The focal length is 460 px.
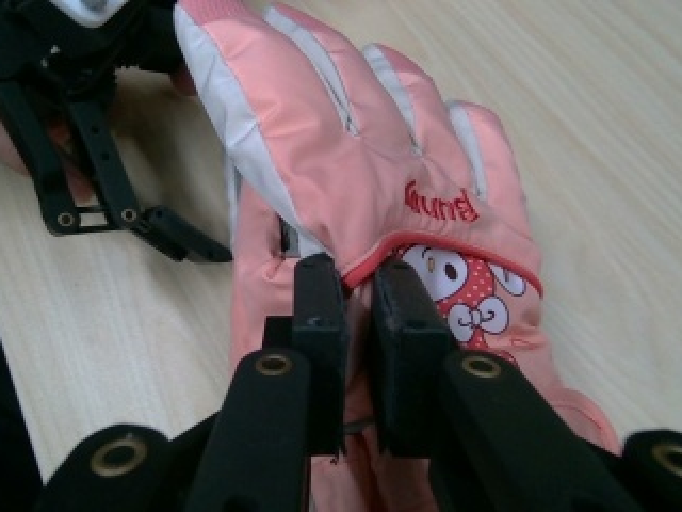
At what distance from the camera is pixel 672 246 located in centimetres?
21.9

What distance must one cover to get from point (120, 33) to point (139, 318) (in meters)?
0.121

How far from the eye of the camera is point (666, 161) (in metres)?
0.235

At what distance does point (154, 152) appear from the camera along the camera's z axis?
24.1cm

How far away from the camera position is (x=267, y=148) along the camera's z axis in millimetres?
103

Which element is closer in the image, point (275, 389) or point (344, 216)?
point (275, 389)

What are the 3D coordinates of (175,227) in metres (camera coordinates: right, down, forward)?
(-0.068, -0.012, 0.185)

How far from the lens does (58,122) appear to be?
16.8 cm

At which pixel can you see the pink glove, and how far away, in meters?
(365, 161), 0.108 meters

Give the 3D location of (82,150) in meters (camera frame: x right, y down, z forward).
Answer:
(-0.099, -0.040, 0.169)

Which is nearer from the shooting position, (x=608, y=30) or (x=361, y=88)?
(x=361, y=88)

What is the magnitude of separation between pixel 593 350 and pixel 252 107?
0.175 m

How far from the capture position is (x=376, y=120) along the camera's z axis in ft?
0.399

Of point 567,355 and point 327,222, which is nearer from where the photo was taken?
point 327,222

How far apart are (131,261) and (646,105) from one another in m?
0.271

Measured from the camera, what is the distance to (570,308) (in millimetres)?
208

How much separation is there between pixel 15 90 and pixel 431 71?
198mm

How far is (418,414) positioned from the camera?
7.7 cm
